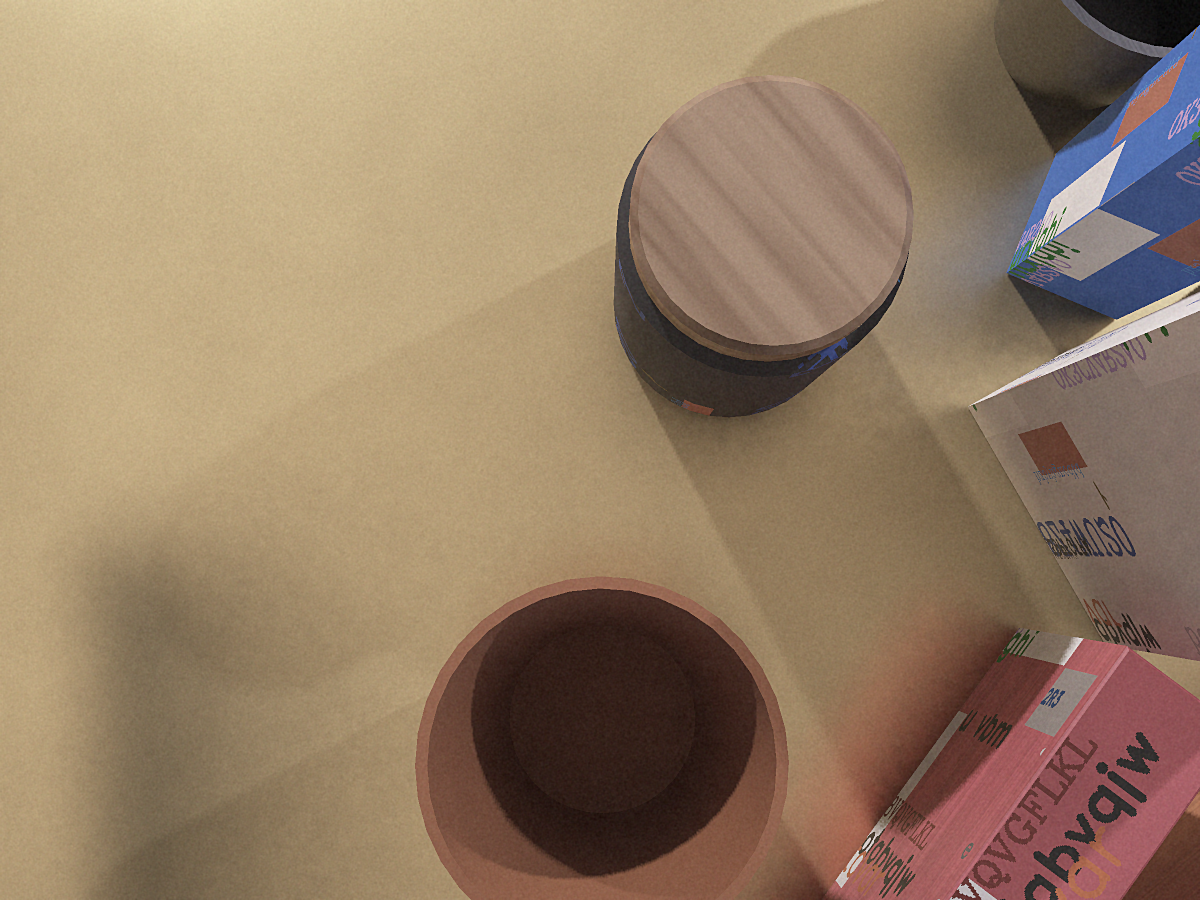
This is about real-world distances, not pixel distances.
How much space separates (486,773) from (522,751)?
1.68 inches

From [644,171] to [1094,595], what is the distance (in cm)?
20.7

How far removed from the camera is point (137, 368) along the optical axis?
47.9cm

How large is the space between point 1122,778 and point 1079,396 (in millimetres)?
96

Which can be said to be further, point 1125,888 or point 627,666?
point 627,666

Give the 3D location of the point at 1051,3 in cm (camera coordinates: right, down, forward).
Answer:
(12.4, -12.3, 40.9)

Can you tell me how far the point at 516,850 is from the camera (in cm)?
40.5

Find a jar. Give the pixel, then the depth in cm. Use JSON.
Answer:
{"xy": [757, 243], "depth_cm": 34.8}

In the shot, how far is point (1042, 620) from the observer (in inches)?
18.59

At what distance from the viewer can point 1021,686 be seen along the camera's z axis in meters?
0.429

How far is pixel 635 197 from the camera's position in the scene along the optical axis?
350mm

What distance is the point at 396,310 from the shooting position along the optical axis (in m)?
0.480

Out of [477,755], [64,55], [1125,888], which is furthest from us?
[64,55]

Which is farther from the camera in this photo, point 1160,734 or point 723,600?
point 723,600

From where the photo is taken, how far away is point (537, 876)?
39.6 cm

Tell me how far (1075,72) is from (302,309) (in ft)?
0.815

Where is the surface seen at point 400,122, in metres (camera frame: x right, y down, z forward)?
(-0.065, -0.106, 0.484)

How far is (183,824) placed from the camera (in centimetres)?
46.8
